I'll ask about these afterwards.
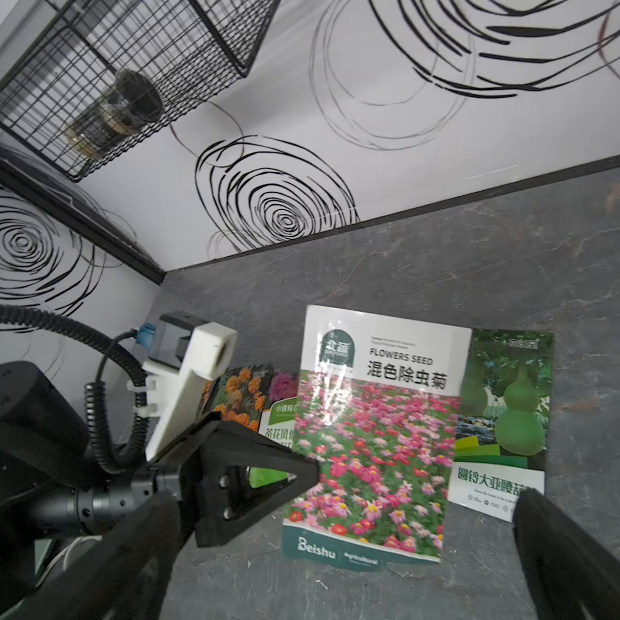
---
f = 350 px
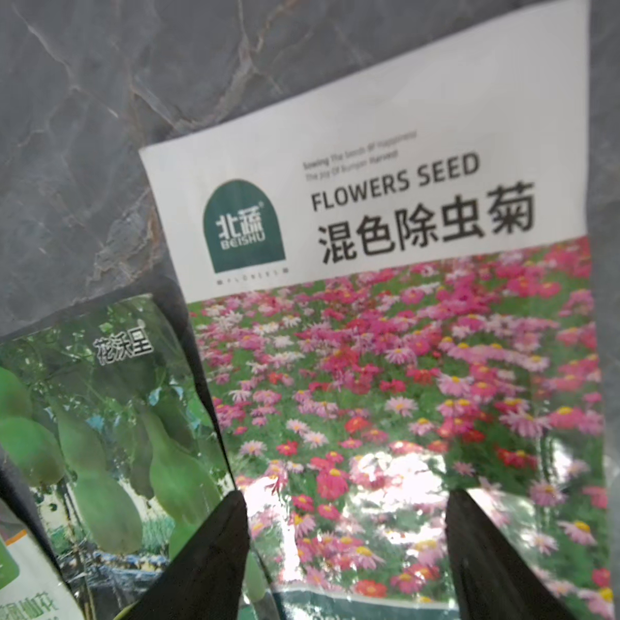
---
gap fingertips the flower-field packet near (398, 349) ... 4 centimetres
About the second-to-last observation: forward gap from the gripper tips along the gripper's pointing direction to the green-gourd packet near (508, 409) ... 21 centimetres
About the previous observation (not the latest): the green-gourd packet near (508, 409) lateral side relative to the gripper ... right
